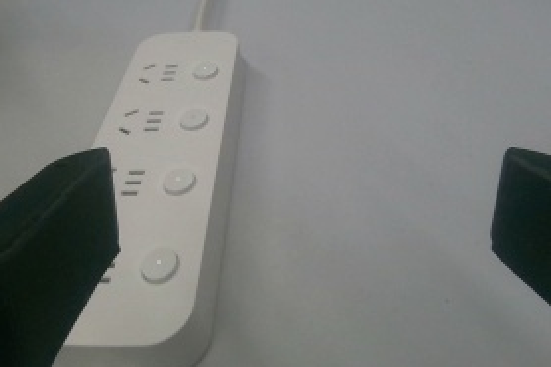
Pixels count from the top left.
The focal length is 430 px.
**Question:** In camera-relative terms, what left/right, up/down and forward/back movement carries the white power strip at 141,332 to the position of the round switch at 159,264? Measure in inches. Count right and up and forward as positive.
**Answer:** (0.1, 0.7, 0.7)

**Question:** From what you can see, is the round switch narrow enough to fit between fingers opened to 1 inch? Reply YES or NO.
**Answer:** YES

